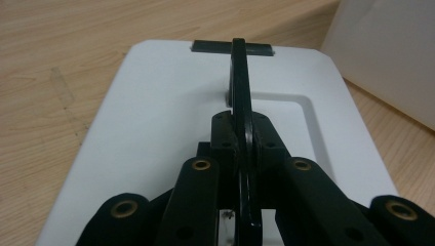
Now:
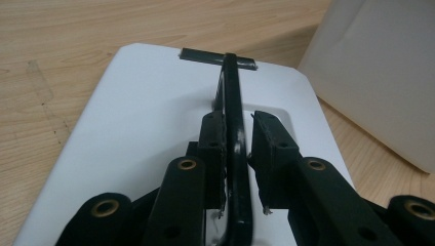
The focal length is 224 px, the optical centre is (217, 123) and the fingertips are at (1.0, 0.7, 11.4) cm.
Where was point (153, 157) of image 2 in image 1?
[168, 156]
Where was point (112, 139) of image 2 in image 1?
[126, 140]
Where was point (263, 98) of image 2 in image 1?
[281, 85]
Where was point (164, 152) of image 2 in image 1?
[179, 150]
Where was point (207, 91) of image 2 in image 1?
[220, 83]
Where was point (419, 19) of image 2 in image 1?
out of view
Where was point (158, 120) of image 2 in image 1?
[171, 117]
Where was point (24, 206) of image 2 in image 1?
[51, 206]
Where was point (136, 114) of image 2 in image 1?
[149, 112]
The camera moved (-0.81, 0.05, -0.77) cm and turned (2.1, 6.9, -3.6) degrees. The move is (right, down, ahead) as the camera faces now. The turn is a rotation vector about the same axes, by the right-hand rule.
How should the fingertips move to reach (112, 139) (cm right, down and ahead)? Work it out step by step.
Match in image 1: (126, 140)
Lens distortion: small
Corrected for the turn = (126, 140) rotated by (-2.1, -6.9, 3.6) degrees = (91, 143)
Disparity in x = 91 - 112 = -21 px
Pixels from centre = 91 - 217 = -126 px
Depth = (focal length · move right - pixels from centre · move ahead) / disparity = (224 · (-0.81) - (-126) · (-0.77)) / (-21) = (-181.44 - 97.02) / (-21) = -278.46 / (-21) = 13.3 cm
Right of the camera = (x - centre x) · depth / focal length = (112 - 217) · 13.3 / 224 = -6.2 cm
Down from the camera = (y - centre y) · depth / focal length = (139 - 123) · 13.3 / 224 = 1.0 cm
From the fingertips = (right, down, depth) - fingertips = (-6.2, 1.0, 13.3) - (1.0, 0.7, 11.4) = (-7.2, 0.3, 1.9) cm
Between the fingers? no
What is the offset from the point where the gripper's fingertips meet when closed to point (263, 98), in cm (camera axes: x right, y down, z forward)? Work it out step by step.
Match in image 1: (281, 85)
Lens distortion: small
Corrected for the turn = (281, 85) rotated by (-2.1, -6.9, 3.6) degrees = (254, 97)
Disparity in x = 254 - 263 = -9 px, too small to triangulate
Depth ≈ 18.2 cm
Right of the camera = (x - centre x) · depth / focal length = (263 - 217) · 18.2 / 224 = 3.7 cm
Down from the camera = (y - centre y) · depth / focal length = (98 - 123) · 18.2 / 224 = -2.0 cm
From the fingertips = (right, down, depth) - fingertips = (3.7, -2.0, 18.2) - (1.0, 0.7, 11.4) = (2.7, -2.7, 6.8) cm
Between the fingers? no
